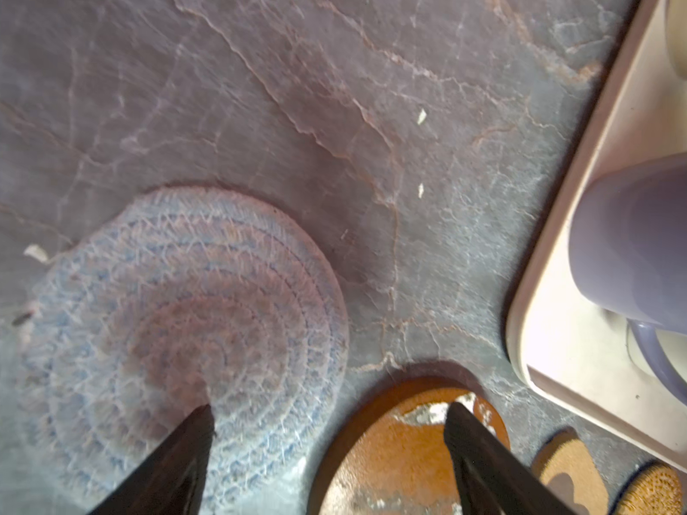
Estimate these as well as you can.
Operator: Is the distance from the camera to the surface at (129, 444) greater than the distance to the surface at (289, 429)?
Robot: No
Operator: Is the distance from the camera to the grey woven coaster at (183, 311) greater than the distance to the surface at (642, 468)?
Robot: No
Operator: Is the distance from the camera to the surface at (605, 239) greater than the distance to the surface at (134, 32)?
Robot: Yes
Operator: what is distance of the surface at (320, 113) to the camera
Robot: About 0.110 m
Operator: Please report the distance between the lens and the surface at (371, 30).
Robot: About 0.114 m
